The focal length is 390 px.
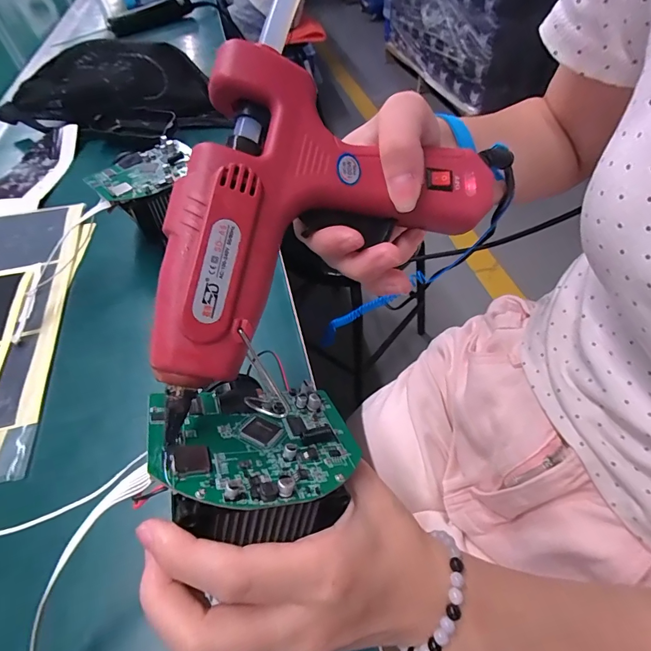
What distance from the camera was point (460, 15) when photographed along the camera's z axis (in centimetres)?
179.1

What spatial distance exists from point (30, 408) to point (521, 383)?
14.21 inches

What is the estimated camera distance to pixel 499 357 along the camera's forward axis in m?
0.336

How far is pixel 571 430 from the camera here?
26.8 cm

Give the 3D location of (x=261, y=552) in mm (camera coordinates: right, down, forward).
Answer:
(-23, 80, 140)

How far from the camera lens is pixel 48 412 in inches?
10.16

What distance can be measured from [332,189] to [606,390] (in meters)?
0.216

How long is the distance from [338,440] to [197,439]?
0.065 m

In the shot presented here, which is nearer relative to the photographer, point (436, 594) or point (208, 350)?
point (208, 350)

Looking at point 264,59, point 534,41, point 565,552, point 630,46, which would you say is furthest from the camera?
point 534,41

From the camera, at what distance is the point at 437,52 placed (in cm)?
204.4

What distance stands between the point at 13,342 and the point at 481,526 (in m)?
0.394

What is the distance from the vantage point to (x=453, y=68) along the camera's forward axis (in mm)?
1946

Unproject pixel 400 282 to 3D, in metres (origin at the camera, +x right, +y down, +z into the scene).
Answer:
(0.035, -0.021, 0.182)

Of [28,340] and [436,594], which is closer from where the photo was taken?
[436,594]

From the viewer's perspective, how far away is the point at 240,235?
0.150m

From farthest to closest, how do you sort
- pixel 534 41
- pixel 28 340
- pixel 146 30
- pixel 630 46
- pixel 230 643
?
pixel 534 41, pixel 146 30, pixel 28 340, pixel 630 46, pixel 230 643

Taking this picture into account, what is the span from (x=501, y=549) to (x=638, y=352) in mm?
172

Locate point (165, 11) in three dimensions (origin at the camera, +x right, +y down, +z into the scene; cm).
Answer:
(-36.6, -72.0, 83.9)

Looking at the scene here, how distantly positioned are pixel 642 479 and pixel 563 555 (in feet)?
0.237

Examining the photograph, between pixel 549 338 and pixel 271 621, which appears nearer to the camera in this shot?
pixel 271 621

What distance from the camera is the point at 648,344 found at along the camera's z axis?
203mm

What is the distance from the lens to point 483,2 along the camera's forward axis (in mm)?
1655
